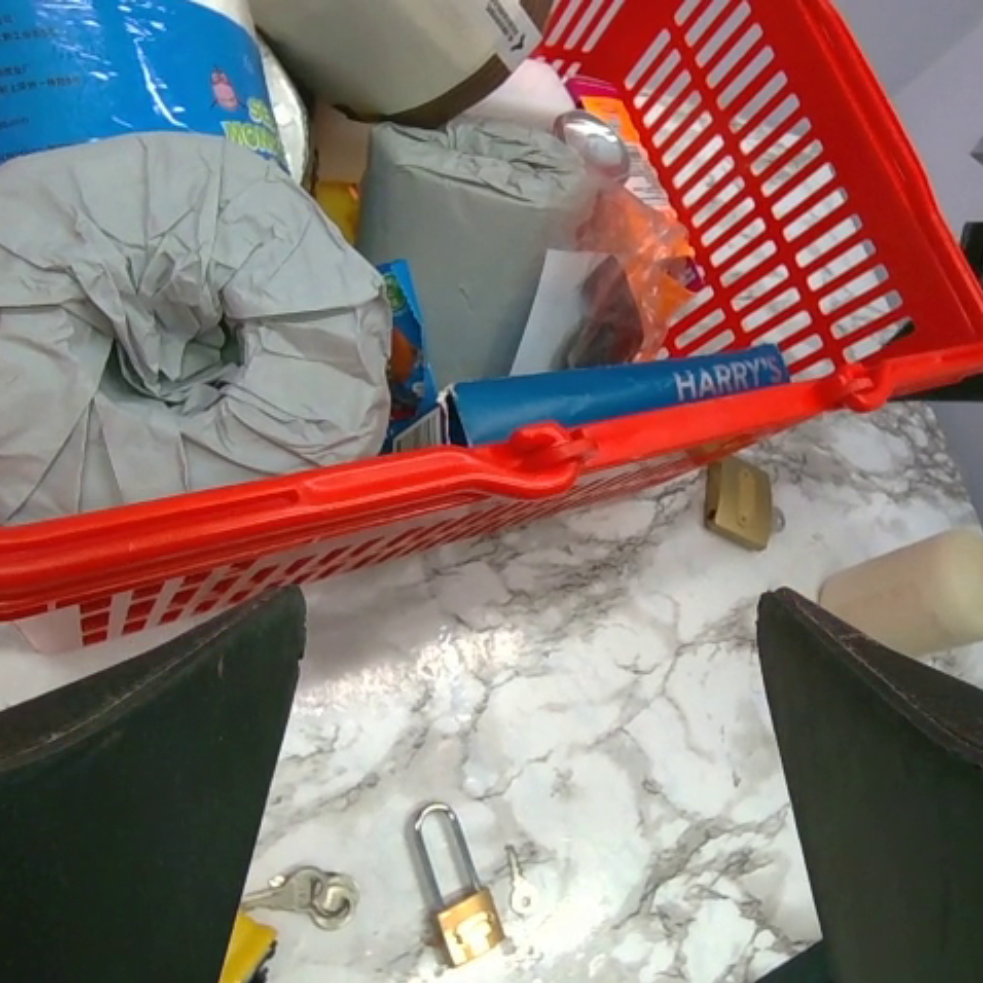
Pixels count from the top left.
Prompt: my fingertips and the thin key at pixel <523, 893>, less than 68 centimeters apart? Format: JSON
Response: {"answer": true}

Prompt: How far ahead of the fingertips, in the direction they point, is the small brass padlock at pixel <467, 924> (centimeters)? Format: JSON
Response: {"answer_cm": 1.1}

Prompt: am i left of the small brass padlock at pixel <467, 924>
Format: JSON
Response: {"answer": false}

